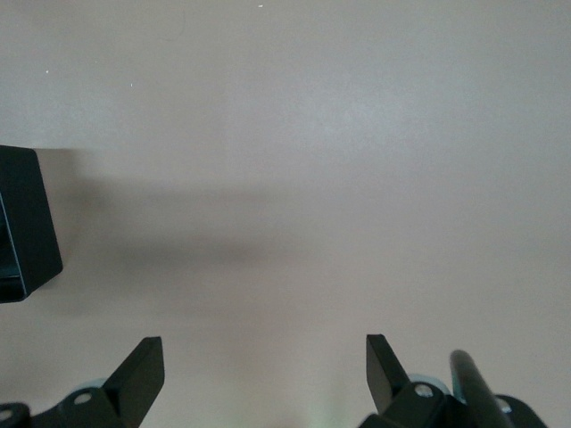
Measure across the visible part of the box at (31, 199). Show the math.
Actual span ≈ 23.5 cm
Endpoints: (31, 149), (31, 293)
Span in the image = 293 − 149 = 144 px
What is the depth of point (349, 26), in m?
0.54
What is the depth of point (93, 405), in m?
0.10
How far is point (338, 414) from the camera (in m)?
0.68
